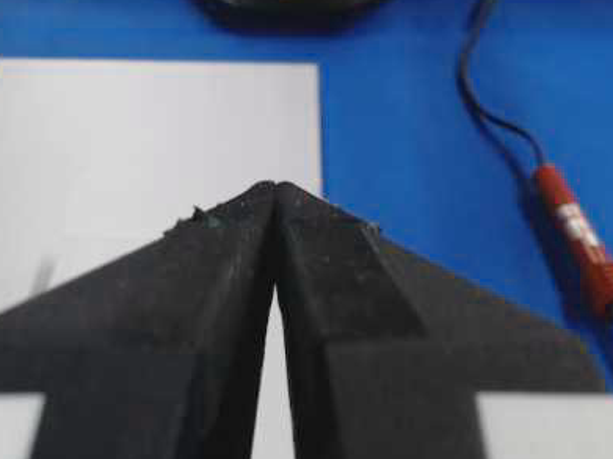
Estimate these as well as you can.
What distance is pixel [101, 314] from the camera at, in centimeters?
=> 9 centimeters
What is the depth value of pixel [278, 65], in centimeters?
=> 68 centimeters
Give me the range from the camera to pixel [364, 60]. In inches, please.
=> 27 inches
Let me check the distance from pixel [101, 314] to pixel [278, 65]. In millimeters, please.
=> 601 millimeters
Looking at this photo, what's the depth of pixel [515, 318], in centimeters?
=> 9 centimeters
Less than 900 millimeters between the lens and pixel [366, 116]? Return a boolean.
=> true
